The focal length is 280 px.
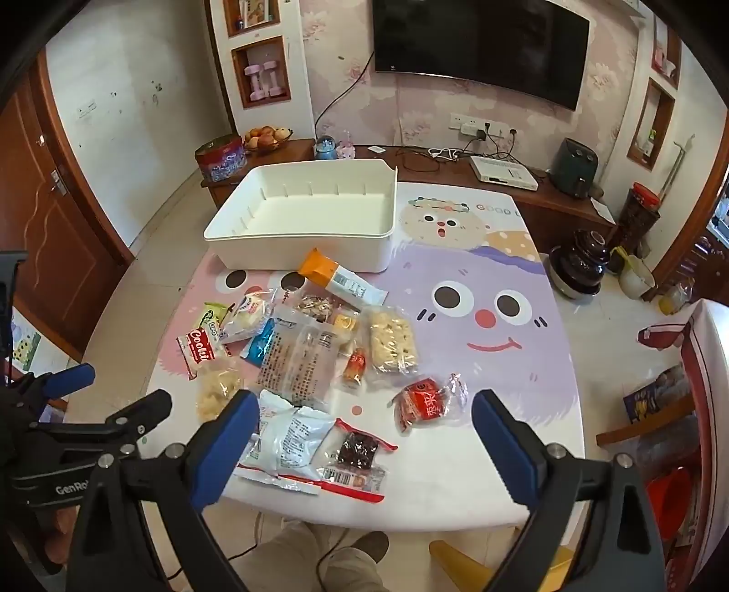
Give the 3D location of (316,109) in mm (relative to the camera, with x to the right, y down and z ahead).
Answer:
(-263, -1096, 1188)

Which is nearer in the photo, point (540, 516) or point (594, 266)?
point (540, 516)

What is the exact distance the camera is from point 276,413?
0.874 feet

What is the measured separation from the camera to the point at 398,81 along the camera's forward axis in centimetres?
101.8

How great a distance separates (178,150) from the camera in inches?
67.96

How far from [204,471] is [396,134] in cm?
160.4

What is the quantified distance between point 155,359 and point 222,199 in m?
0.853

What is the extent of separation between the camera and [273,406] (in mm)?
284

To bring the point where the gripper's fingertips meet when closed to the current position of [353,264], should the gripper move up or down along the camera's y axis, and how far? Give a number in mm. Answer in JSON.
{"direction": "up", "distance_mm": 109}

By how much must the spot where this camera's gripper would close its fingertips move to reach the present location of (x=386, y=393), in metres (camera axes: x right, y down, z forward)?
(0.024, 0.059, 0.196)

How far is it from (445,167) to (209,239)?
1.200 m

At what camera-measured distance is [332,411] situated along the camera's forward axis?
12.42 inches

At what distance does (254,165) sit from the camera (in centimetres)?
107.6

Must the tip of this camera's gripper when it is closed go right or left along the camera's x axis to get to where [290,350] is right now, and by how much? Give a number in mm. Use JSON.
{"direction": "left", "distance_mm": 86}

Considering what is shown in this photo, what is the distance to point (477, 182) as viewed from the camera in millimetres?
1122

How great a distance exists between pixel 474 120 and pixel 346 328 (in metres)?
1.424

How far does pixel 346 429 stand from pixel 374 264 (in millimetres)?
235

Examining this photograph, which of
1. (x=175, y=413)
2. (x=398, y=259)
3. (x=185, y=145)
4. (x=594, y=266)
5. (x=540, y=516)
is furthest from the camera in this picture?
(x=185, y=145)

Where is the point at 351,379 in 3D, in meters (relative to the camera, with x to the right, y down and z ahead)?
(-0.016, 0.077, 0.320)

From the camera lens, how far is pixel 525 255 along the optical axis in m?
0.445

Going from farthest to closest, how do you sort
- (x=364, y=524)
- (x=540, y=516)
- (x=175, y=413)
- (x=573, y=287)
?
(x=573, y=287)
(x=175, y=413)
(x=364, y=524)
(x=540, y=516)

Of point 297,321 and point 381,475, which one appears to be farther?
point 297,321

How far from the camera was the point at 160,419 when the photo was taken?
0.385 feet

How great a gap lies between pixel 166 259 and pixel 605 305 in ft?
8.813

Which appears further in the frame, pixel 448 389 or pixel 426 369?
pixel 426 369

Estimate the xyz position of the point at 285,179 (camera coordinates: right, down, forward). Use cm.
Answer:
(-17.1, -28.7, 53.2)

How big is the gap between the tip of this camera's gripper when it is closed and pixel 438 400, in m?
0.187
